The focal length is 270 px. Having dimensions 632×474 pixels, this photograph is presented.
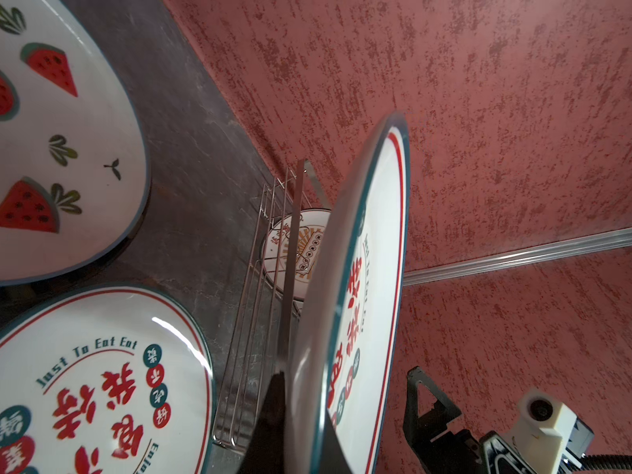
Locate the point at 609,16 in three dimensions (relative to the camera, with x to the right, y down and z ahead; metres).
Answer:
(0.419, -0.296, 0.421)

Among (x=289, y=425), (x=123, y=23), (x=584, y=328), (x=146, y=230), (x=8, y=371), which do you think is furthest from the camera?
(x=584, y=328)

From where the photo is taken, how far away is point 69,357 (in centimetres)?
16.9

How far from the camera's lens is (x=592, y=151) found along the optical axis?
599 millimetres

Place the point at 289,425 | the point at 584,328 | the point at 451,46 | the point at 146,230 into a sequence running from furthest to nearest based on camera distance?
the point at 584,328 → the point at 451,46 → the point at 146,230 → the point at 289,425

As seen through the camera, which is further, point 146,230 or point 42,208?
point 146,230

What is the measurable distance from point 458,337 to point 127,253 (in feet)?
2.938

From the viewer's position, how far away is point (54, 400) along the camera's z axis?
15.8 cm

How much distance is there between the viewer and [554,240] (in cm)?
84.9

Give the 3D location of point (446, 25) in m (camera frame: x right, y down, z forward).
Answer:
(0.195, -0.299, 0.419)

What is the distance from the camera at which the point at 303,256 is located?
436mm

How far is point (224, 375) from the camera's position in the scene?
1.037 feet

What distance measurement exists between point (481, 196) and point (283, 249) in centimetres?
53.7

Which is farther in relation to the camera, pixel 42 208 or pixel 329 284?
pixel 42 208

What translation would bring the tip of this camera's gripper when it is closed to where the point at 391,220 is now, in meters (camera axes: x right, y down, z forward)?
(0.063, -0.062, 0.105)

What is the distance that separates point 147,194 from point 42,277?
9.9cm

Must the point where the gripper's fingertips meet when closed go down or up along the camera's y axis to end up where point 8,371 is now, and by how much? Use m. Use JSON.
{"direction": "down", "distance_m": 0.021}

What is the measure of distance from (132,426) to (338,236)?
24.0cm

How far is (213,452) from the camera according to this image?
280 millimetres

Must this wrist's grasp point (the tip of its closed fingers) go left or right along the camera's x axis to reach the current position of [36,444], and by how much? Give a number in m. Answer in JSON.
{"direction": "left", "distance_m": 0.160}

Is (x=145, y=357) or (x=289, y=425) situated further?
(x=145, y=357)

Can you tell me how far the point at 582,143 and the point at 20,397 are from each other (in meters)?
0.873

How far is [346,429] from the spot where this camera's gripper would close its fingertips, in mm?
101

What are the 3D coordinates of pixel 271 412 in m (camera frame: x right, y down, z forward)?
(-0.013, 0.046, 0.074)

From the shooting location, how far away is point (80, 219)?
0.572ft

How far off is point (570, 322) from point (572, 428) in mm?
670

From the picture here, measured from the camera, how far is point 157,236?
27.0 cm
